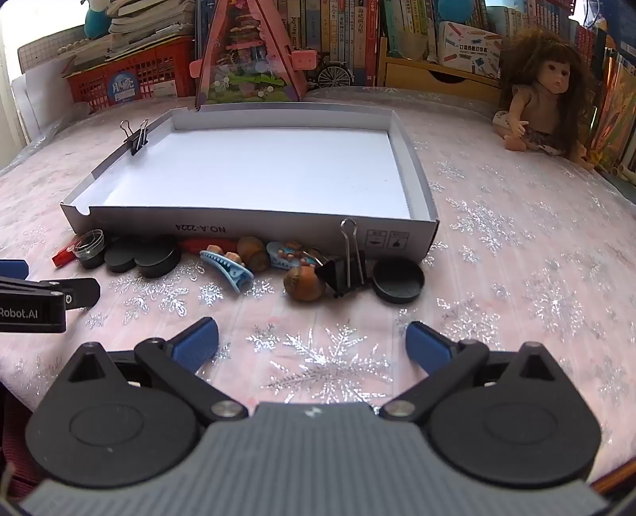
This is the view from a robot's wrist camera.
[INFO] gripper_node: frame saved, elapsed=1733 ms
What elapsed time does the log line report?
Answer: The log line reports an elapsed time of 1733 ms.
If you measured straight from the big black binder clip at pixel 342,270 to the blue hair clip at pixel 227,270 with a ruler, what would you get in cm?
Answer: Close to 6.8 centimetres.
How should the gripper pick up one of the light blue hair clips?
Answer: Pinch it gently across its narrow sides so it doesn't slip or get crushed.
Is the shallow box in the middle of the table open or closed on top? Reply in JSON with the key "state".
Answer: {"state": "open"}
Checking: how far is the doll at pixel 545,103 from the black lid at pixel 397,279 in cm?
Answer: Straight line: 47.2 centimetres.
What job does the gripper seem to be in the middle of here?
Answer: It seems to be sorting or collecting small items such as clips and caps, perhaps into the shallow box.
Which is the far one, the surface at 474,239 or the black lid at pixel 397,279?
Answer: The surface at 474,239 is more distant.
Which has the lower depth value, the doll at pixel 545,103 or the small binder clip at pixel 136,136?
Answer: Pretty sure it's the small binder clip.
